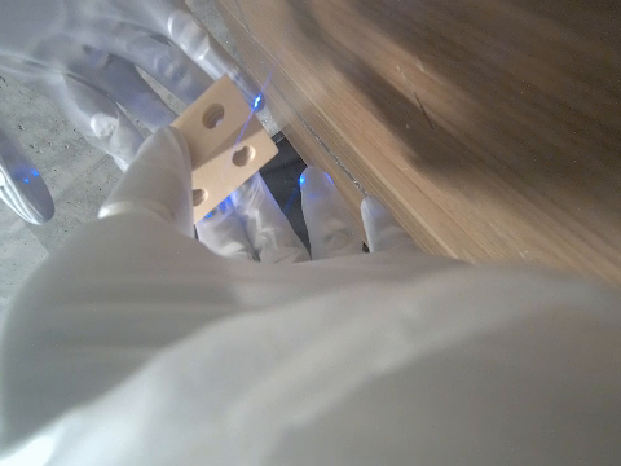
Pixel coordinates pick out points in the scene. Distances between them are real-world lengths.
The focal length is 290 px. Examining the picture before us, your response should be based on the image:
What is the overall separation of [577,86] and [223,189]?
127 mm

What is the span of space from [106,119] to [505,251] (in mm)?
241

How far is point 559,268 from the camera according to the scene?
14.2cm

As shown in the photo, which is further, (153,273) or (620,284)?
(620,284)

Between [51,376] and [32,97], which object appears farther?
[32,97]

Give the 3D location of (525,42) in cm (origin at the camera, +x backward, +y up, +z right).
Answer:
(-9.7, 5.4, 6.6)

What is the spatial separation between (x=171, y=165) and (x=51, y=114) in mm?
716

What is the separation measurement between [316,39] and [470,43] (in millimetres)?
157

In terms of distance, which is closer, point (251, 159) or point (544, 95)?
point (544, 95)

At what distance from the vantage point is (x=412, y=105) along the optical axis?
0.565 ft

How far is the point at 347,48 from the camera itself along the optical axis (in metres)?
0.199

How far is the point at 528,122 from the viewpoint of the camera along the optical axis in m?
0.113

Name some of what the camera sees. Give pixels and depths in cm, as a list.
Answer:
- block (223, 136): 12.6 cm

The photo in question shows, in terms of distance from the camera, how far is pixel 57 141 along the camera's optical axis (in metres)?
0.594

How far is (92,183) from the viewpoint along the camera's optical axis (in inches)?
27.03

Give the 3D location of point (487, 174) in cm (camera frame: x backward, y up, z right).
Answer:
(-14.9, 2.6, 8.5)

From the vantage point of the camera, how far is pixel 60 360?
4.2 cm

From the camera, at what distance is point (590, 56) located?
3.35 inches
